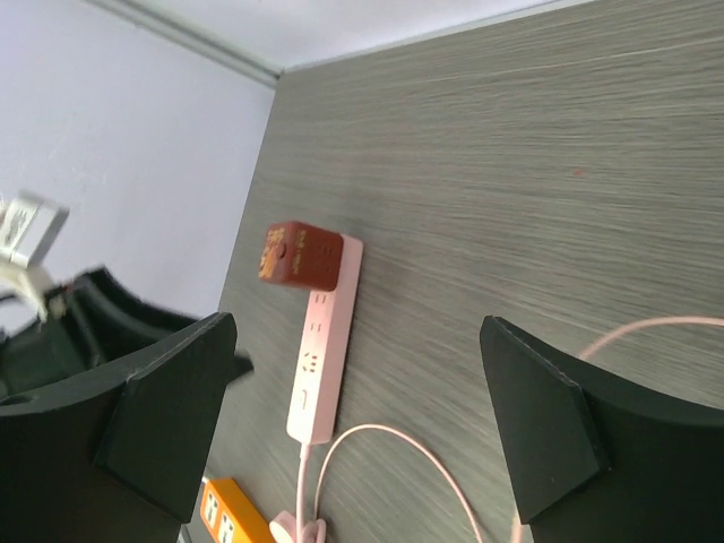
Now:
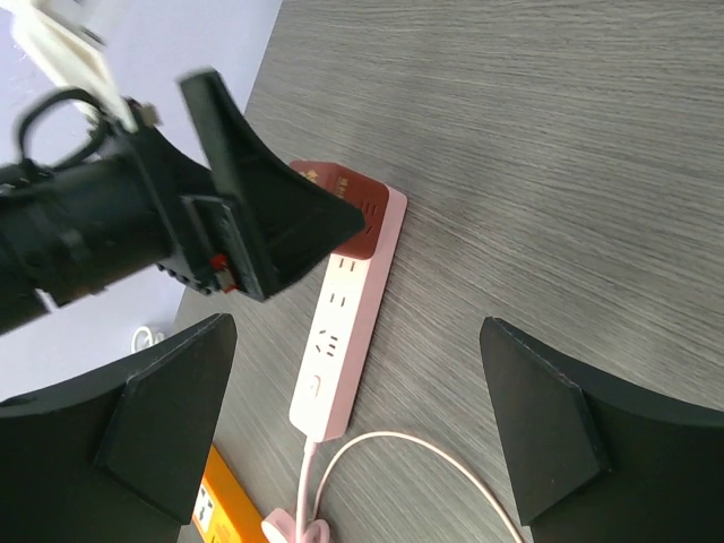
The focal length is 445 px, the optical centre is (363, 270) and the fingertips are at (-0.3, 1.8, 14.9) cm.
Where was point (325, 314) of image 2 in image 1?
[308, 340]
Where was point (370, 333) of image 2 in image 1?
[344, 351]
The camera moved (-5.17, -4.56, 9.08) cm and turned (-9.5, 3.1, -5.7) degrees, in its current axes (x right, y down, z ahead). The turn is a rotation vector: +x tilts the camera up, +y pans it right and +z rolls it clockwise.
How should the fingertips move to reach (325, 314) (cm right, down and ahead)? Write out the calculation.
Same point in image 1: (308, 340)
Lens distortion: small
Without the rotation = (308, 340) rotated by (9.5, -3.1, 5.7) degrees = (281, 259)
Parallax in y = 259 - 314 = -55 px
Pixels from centre = 259 - 270 = -11 px
Depth = (focal length * move down - pixels from centre * move ahead) / parallax = (445 * (-4.56) - (-11) * 9.08) / (-55) = (-2029.2 - (-99.88)) / (-55) = -1929.32 / (-55) = 35.1 cm
Right of the camera = (x - centre x) * depth / focal length = (325 - 363) * 35.1 / 445 = -3.0 cm
Down from the camera = (y - centre y) * depth / focal length = (314 - 270) * 35.1 / 445 = 3.5 cm
From the fingertips = (right, down, depth) - fingertips = (-3.0, 3.5, 35.1) - (-0.3, 1.8, 14.9) = (-2.7, 1.7, 20.2) cm
If I closed now, would that point be between the fingertips? no
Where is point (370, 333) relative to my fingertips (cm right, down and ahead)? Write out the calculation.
Same point in image 1: (344, 351)
Lens distortion: small
Without the rotation = (344, 351) rotated by (9.5, -3.1, 5.7) degrees = (316, 273)
Parallax in y = 273 - 333 = -60 px
Pixels from centre = 273 - 270 = 3 px
Depth = (focal length * move down - pixels from centre * move ahead) / parallax = (445 * (-4.56) - 3 * 9.08) / (-60) = (-2029.2 - 27.24) / (-60) = -2056.44 / (-60) = 34.3 cm
Right of the camera = (x - centre x) * depth / focal length = (370 - 363) * 34.3 / 445 = 0.5 cm
Down from the camera = (y - centre y) * depth / focal length = (333 - 270) * 34.3 / 445 = 4.9 cm
From the fingertips = (right, down, depth) - fingertips = (0.5, 4.9, 34.3) - (-0.3, 1.8, 14.9) = (0.8, 3.1, 19.4) cm
If I closed now, would that point be between the fingertips? no
